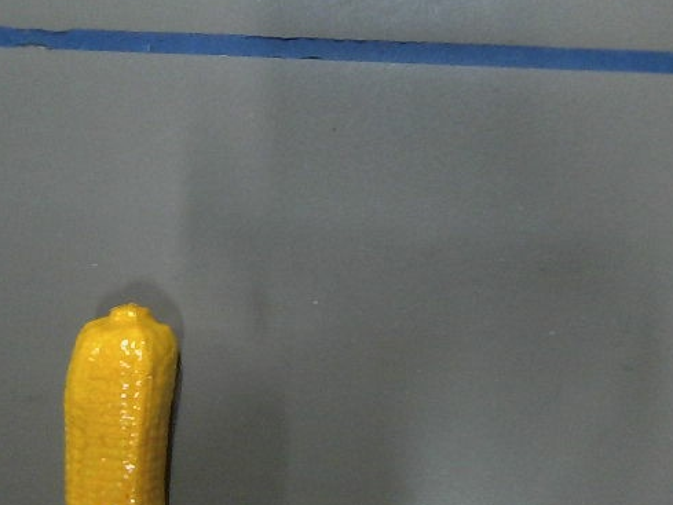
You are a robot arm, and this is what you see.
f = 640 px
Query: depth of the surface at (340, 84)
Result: about 29.4 cm
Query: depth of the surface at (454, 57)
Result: about 29.1 cm
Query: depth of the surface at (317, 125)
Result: about 29.4 cm
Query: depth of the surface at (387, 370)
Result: about 28.9 cm
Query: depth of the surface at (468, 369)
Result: about 28.7 cm
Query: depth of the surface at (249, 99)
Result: about 29.6 cm
